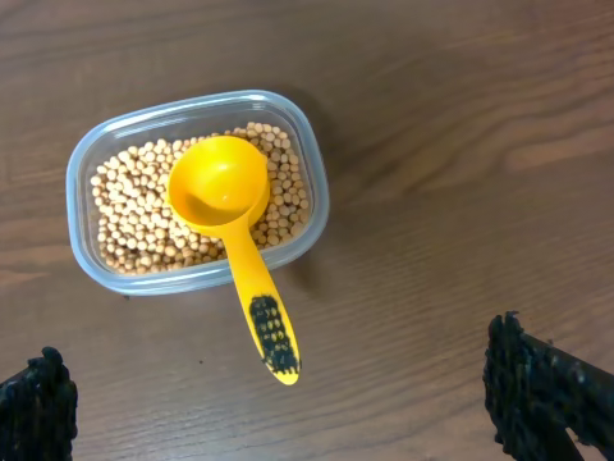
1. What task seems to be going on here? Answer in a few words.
Scooping small round beans or beads
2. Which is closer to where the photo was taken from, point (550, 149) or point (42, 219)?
Point (42, 219) is closest.
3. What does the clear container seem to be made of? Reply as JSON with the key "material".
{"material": "plastic"}
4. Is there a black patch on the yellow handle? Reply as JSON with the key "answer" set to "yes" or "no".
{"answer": "yes"}
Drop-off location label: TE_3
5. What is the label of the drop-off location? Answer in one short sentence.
The drop-off location label is TE_3.
